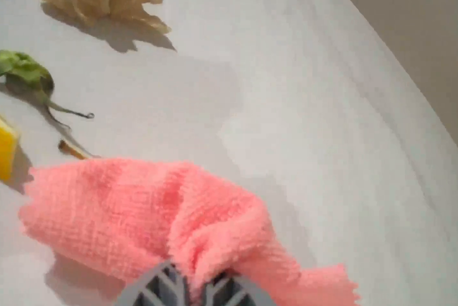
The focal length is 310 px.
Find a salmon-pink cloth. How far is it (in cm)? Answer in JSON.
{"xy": [119, 216], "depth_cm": 11.5}
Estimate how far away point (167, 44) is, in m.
0.195
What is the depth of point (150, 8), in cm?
20.1
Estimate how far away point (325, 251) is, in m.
0.199
